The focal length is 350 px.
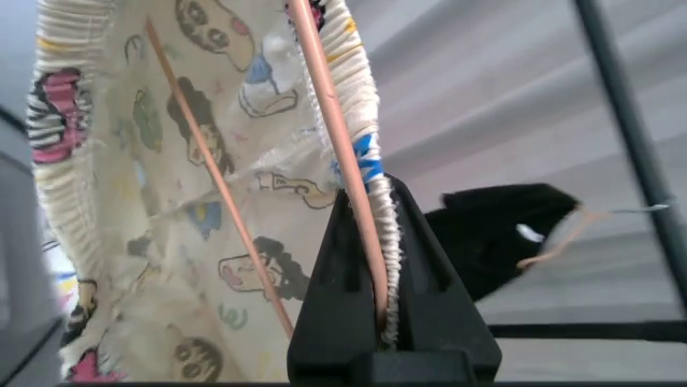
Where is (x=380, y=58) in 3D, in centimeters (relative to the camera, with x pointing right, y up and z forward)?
(15.7, 54.8, 140.7)

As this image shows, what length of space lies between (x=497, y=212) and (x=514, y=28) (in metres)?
0.761

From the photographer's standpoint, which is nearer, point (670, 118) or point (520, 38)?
point (670, 118)

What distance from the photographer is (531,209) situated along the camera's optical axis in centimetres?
52.8

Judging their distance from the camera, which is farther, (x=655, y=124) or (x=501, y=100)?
(x=501, y=100)

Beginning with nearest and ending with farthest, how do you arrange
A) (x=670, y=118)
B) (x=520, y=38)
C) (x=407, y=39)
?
(x=670, y=118) → (x=520, y=38) → (x=407, y=39)

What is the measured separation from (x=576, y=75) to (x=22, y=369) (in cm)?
139.5

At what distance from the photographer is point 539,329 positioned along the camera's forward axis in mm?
524

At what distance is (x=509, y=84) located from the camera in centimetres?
107.0

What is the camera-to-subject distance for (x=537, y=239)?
459mm

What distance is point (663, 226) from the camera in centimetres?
40.6

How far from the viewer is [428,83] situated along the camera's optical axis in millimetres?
1280

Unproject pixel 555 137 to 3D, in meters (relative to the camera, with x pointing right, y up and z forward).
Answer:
(0.612, 0.163, 0.988)

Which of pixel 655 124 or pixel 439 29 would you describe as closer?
pixel 655 124

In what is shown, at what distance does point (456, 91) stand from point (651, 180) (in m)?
0.860

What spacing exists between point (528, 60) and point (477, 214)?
2.260ft

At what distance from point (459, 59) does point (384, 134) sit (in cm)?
39.4

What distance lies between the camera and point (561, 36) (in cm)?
93.7

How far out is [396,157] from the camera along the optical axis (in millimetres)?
1406

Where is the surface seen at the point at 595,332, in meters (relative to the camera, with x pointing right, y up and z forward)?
(0.346, -0.189, 0.469)

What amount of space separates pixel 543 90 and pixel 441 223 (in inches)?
25.54

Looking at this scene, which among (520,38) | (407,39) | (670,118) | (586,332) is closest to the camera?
(586,332)

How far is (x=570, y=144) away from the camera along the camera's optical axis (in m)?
0.961
